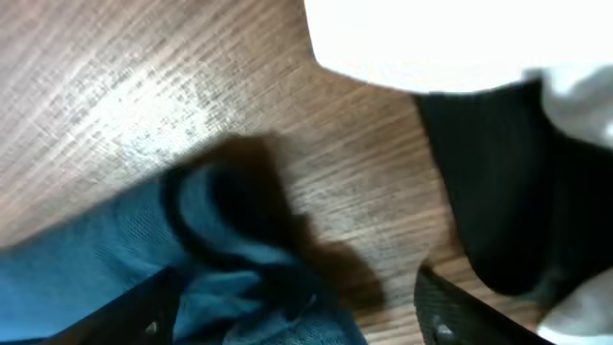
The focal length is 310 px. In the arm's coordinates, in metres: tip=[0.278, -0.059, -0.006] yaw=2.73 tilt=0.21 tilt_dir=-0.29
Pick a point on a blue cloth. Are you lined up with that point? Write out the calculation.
Blue cloth: pixel (186, 223)
Where the gripper would land: (302, 285)
Gap right in the picture ≈ -0.032 m
Gap up in the picture ≈ 0.022 m
Picture right, in the arm's axes = (cos(yaw), sin(yaw)) = (cos(2.73), sin(2.73)) = (-0.916, 0.400)
Picture up, in the arm's axes = (-sin(yaw), cos(yaw)) = (-0.400, -0.916)
Move = gap right × picture right + gap up × picture up = -0.032 × (-0.916, 0.400) + 0.022 × (-0.400, -0.916) = (0.021, -0.033) m
New position = tip + move = (0.278, -0.059) + (0.021, -0.033) = (0.299, -0.092) m
Length of the move = √(0.021² + (-0.033)²) = 0.039 m
Lined up (within 0.02 m)? 0.039 ≥ 0.02, so no
